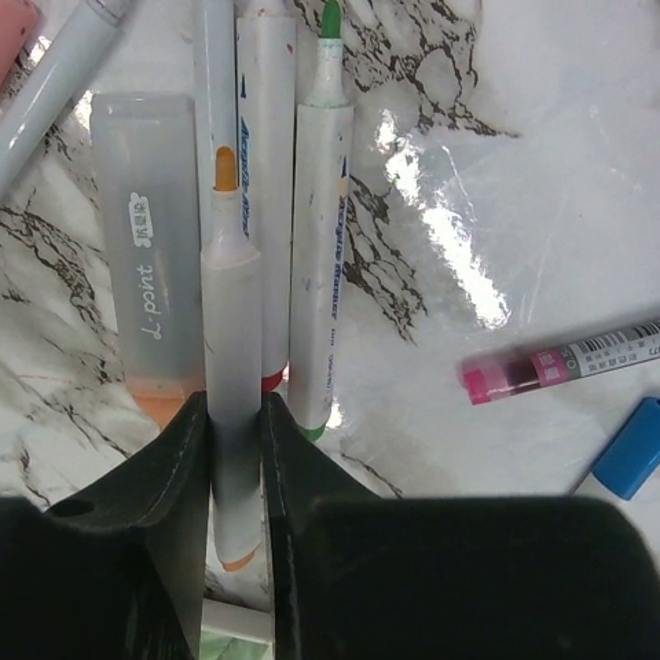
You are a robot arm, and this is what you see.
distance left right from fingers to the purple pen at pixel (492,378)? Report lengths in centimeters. Right 7.2 centimeters
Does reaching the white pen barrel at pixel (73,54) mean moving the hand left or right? Left
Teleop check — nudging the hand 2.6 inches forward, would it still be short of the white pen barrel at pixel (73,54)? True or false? False
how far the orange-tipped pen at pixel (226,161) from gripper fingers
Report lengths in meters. ~0.070 meters
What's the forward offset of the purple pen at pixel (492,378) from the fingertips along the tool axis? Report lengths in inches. ~0.2 inches
